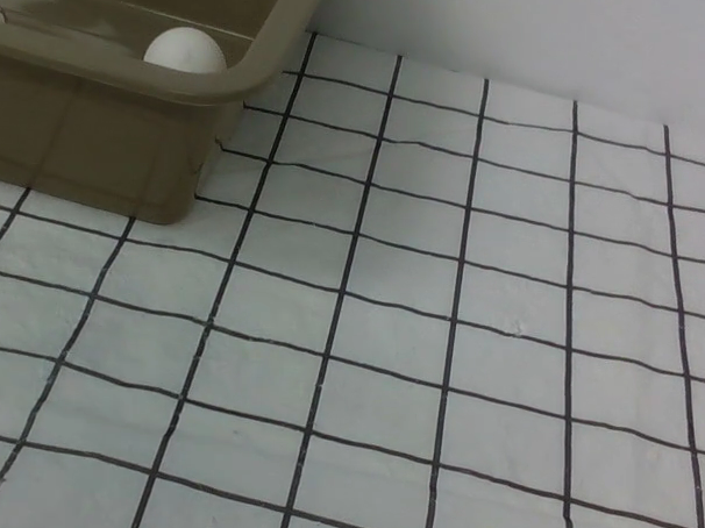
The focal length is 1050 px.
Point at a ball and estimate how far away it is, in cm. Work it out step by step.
Location: (185, 50)
Opposite edges: (153, 42), (223, 57)
Span in the image = √((223 − 153)² + (57 − 42)²) = 72 px
Real span ≈ 3.4 cm
Depth = focal length × real span ÷ span in the image = 1050 × 3.4 ÷ 72 = 49.6 cm
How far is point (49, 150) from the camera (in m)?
0.431
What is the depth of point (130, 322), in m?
0.411
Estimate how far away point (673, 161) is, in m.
0.539
